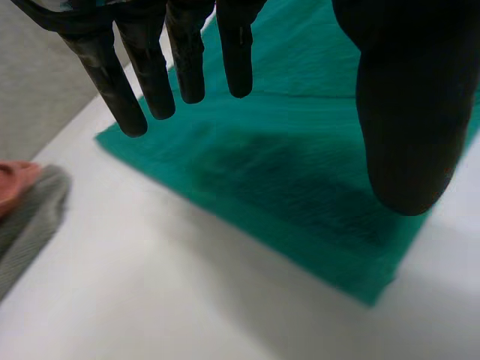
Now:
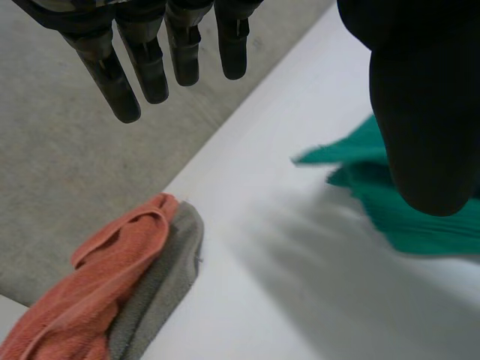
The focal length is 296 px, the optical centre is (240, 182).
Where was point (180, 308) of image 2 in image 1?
[40, 257]
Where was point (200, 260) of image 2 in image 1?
[66, 209]
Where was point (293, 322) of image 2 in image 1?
[155, 224]
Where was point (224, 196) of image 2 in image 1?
[95, 150]
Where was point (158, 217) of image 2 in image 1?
[11, 172]
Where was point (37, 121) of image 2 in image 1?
out of view
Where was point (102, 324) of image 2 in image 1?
out of view
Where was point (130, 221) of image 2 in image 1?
out of view
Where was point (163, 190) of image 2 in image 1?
[26, 165]
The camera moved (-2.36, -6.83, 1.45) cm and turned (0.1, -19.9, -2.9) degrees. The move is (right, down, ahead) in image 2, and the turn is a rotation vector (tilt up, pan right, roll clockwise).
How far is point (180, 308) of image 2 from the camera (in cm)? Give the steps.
Same point in image 1: (40, 257)
Lens distortion: small
Without the rotation = (40, 257) rotated by (-0.1, 19.9, 2.9) degrees = (162, 240)
Shift in y = 240 - 308 = -68 px
Pixels from centre = 240 - 182 = 58 px
Depth = (focal length * move down - pixels from centre * move ahead) / shift = (296 * (-6.83) - 58 * 1.45) / (-68) = (-2021.68 - 84.1) / (-68) = -2105.78 / (-68) = 31.0 cm
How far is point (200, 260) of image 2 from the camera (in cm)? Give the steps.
Same point in image 1: (66, 209)
Lens distortion: small
Without the rotation = (66, 209) rotated by (-0.1, 19.9, 2.9) degrees = (184, 201)
Shift in y = 201 - 260 = -59 px
Pixels from centre = 201 - 182 = 19 px
Depth = (focal length * move down - pixels from centre * move ahead) / shift = (296 * (-6.83) - 19 * 1.45) / (-59) = (-2021.68 - 27.55) / (-59) = -2049.23 / (-59) = 34.7 cm
